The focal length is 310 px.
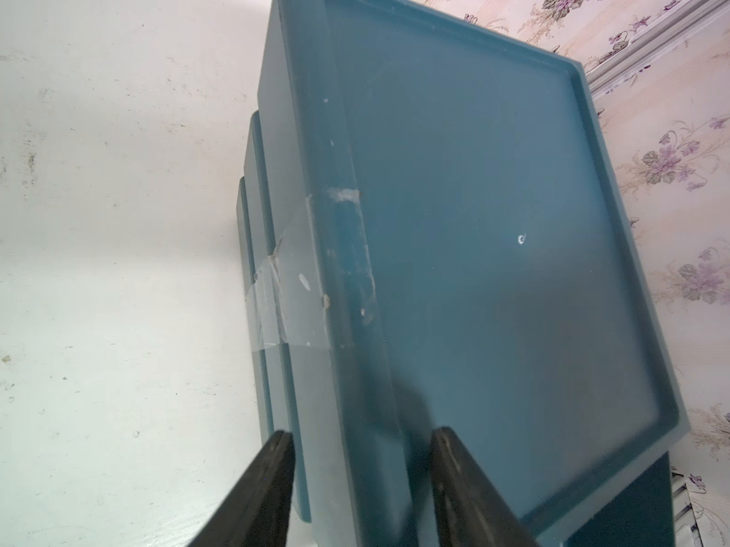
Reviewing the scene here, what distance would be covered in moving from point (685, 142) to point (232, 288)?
810mm

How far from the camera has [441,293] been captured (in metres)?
0.113

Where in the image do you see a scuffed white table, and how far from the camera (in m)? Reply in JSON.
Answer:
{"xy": [97, 236], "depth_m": 0.248}

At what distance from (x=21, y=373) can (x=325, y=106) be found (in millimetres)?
282

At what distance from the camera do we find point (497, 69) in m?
0.155

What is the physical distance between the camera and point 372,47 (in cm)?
11.9

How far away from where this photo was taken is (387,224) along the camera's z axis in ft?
0.354

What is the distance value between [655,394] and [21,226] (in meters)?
0.430

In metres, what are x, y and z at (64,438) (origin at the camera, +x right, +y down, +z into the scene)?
(-0.214, 0.110, 0.218)

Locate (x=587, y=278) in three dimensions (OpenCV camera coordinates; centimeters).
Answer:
(11.4, 0.2, 15.7)

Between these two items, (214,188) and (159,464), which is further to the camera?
(214,188)

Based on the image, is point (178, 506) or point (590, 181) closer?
point (590, 181)

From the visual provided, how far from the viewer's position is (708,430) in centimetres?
54.9

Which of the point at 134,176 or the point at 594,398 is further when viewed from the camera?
the point at 134,176

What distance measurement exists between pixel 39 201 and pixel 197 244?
0.368 ft

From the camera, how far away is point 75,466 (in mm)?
218

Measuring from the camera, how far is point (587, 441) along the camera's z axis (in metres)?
0.136

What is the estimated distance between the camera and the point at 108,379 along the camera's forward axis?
23.4 centimetres
